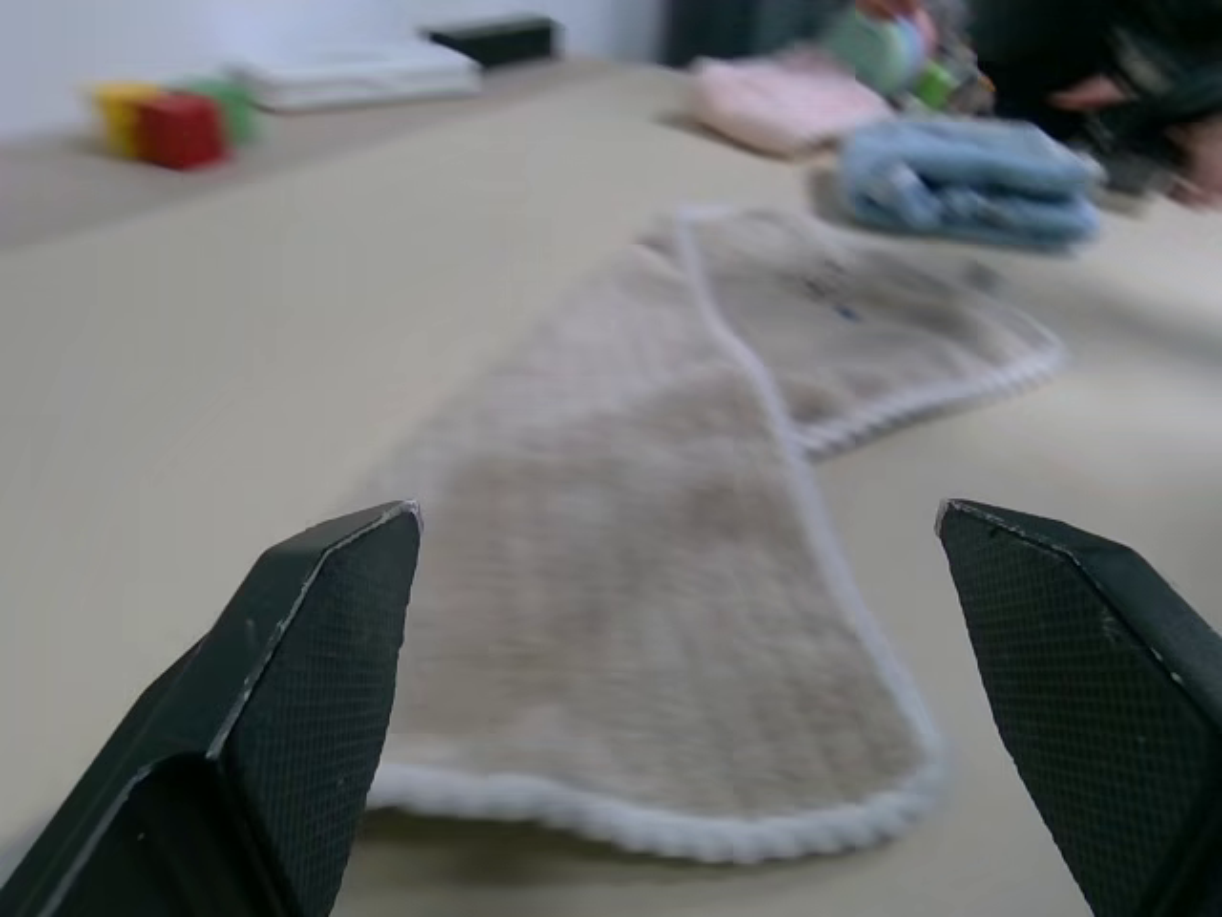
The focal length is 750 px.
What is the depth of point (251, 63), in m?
0.59
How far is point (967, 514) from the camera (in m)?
0.09
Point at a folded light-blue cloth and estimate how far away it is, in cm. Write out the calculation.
Location: (976, 182)
Edge pixels: (837, 163), (1095, 195)
Size in the image = √((1095 − 837)² + (195 − 163)²) = 260 px
Actual size ≈ 16.0 cm
Distance = focal length × actual size ÷ size in the image = 750 × 16.0 ÷ 260 = 46.2 cm
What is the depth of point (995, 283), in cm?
40.1
